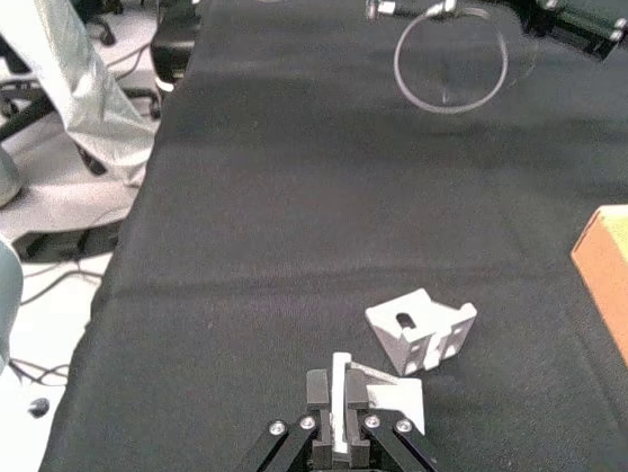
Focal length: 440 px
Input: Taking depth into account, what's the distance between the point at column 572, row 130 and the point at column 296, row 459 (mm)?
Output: 343 mm
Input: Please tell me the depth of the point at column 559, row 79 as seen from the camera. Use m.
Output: 0.400 m, roughly.
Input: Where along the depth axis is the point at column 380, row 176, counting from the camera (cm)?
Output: I'd say 32.1 cm.
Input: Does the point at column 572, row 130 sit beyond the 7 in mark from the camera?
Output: yes
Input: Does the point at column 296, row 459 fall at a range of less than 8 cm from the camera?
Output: no
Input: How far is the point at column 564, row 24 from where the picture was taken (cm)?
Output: About 27.1 cm.
